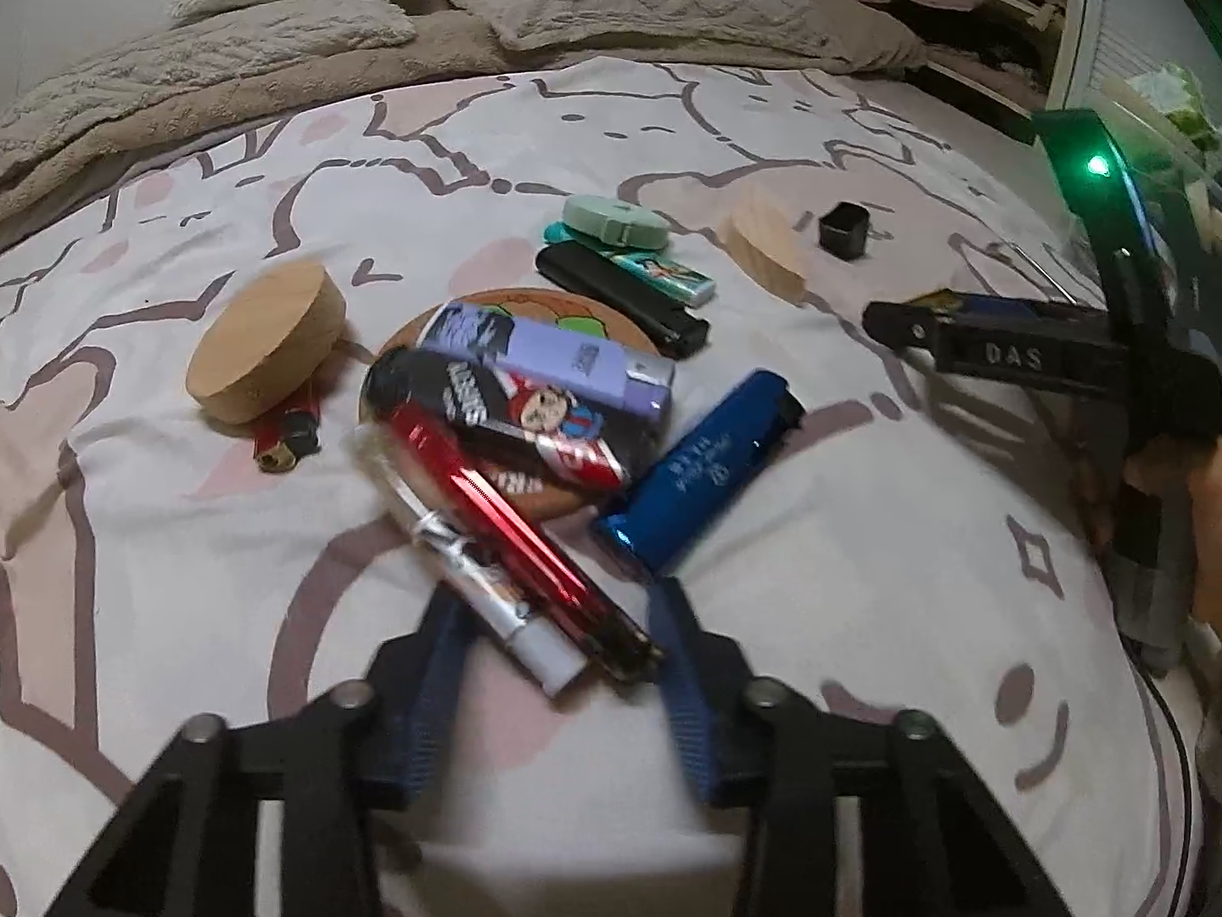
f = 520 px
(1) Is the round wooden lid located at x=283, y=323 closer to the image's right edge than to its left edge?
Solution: no
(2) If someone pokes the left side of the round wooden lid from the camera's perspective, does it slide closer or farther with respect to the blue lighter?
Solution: closer
